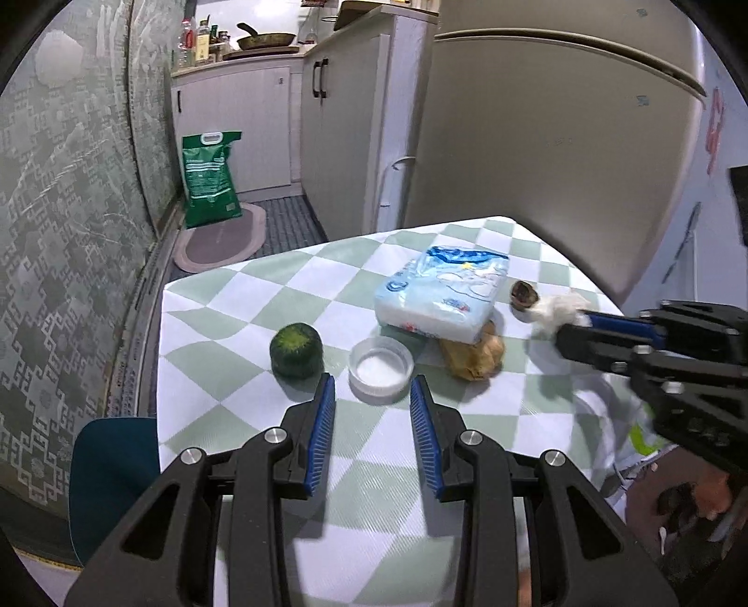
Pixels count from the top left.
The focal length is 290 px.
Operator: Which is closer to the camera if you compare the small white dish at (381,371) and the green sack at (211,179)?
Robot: The small white dish.
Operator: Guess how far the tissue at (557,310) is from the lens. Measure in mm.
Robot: Around 120 millimetres.
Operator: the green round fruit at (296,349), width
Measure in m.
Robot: Around 0.025 metres.
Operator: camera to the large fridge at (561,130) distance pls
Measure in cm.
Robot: Around 19.1 centimetres.
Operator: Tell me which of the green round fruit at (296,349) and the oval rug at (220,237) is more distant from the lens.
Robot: The oval rug.
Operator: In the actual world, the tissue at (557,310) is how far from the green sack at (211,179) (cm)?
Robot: Around 129.0 centimetres.
